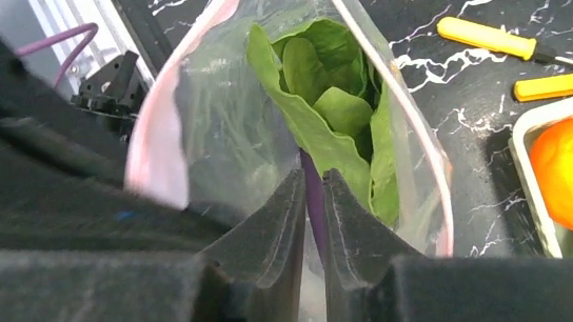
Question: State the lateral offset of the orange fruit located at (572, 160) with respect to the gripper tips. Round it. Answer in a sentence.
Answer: The left/right displacement of the orange fruit located at (572, 160) relative to the tool tip is 18 cm right.

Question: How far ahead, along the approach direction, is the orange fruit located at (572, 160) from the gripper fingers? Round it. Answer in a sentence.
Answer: Counting only the direction the gripper points, the orange fruit located at (572, 160) is ahead of the jaw tips by 9 cm.

